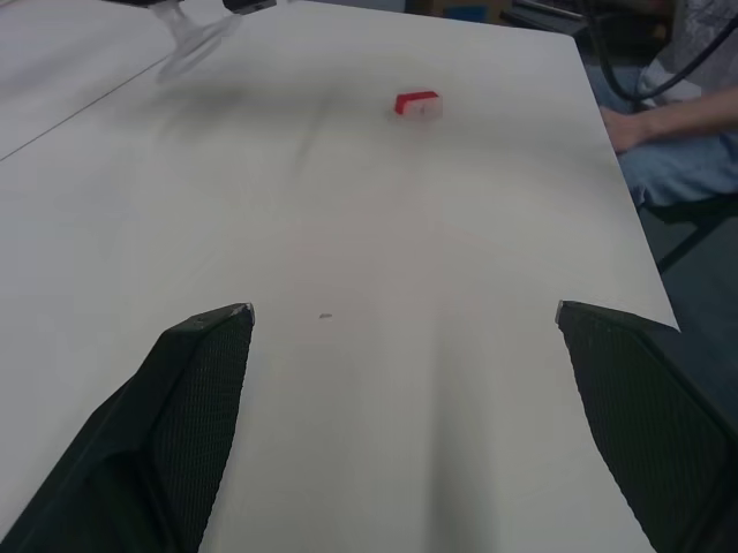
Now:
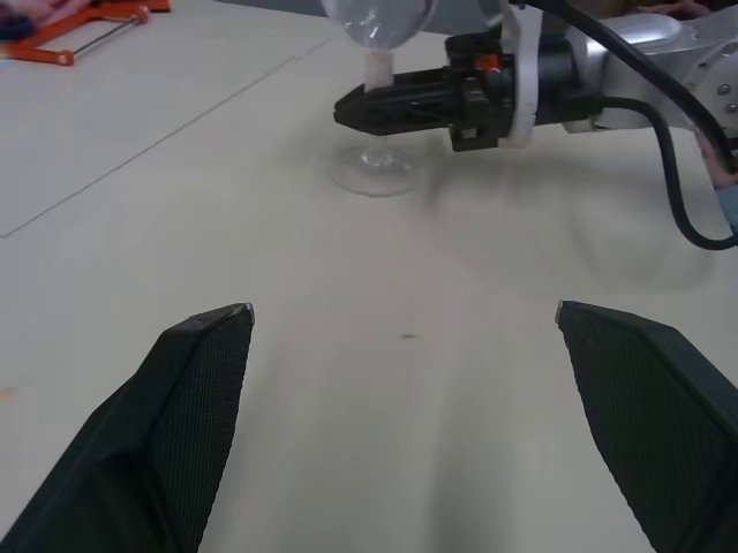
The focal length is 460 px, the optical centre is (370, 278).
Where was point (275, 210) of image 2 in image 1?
[176, 203]
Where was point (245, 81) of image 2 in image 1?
[139, 62]
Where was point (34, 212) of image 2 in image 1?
out of view
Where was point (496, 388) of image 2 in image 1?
[415, 371]
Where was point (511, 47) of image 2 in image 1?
moved
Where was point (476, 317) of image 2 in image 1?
[394, 299]
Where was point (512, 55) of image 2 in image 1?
moved
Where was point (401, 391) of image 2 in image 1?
[318, 385]
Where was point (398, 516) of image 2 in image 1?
[318, 518]
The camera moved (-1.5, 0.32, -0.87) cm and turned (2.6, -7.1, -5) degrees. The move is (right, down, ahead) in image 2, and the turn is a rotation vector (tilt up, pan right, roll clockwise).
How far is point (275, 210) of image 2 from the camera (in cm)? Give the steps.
Match in image 1: (176, 203)
Lens distortion: small
With the camera's turn undone = (176, 203) rotated by (-2.6, 7.1, 5) degrees = (247, 214)
Disparity in x = 247 − 275 = -28 px
Pixels from centre = 247 − 370 = -123 px
Depth = (focal length × move right − pixels from centre × move ahead) / disparity = (460 × (-1.5) − (-123) × (-0.87)) / (-28) = (-690 − 107.01) / (-28) = -797.01 / (-28) = 28.5 cm
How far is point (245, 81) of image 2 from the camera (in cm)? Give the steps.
Match in image 1: (139, 62)
Lens distortion: small
With the camera's turn undone = (139, 62) rotated by (-2.6, 7.1, 5) degrees = (227, 81)
Disparity in x = 227 − 245 = -18 px
Pixels from centre = 227 − 370 = -143 px
Depth = (focal length × move right − pixels from centre × move ahead) / disparity = (460 × (-1.5) − (-143) × (-0.87)) / (-18) = (-690 − 124.41) / (-18) = -814.41 / (-18) = 45.2 cm
